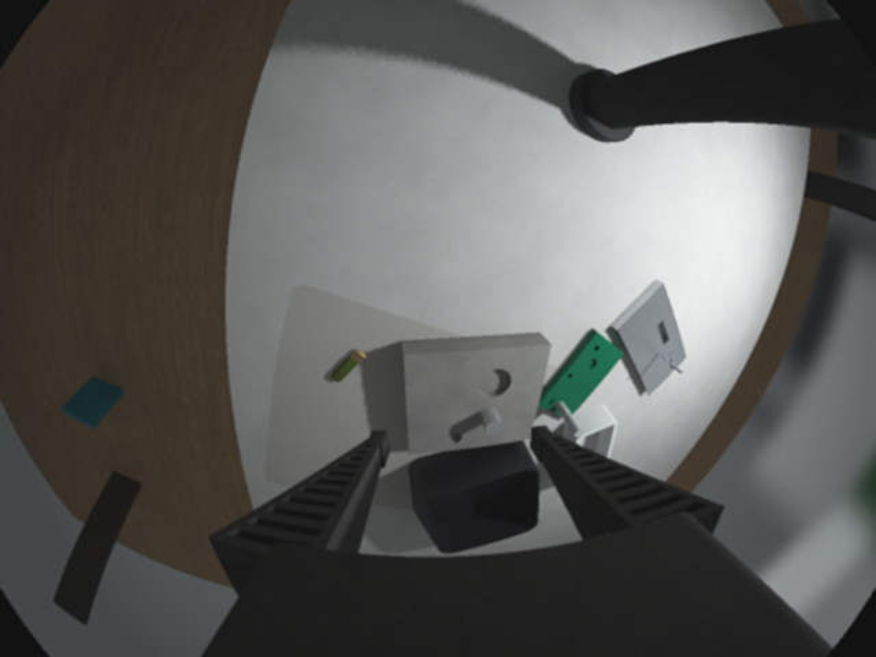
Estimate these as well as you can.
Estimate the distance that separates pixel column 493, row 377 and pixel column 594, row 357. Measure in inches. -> 6.2
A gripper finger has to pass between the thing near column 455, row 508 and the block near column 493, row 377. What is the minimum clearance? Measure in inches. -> 0.5
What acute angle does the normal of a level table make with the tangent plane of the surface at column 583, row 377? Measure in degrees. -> 90
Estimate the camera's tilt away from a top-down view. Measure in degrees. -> 27
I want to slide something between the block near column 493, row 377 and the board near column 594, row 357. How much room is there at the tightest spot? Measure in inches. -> 0.5
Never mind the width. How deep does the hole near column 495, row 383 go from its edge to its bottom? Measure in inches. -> 0.4
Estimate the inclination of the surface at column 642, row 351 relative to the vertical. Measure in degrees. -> 90
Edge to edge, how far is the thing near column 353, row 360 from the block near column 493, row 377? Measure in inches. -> 1.7
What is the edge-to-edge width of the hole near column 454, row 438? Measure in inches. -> 0.8
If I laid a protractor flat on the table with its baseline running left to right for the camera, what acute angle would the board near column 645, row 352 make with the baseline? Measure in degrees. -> 47
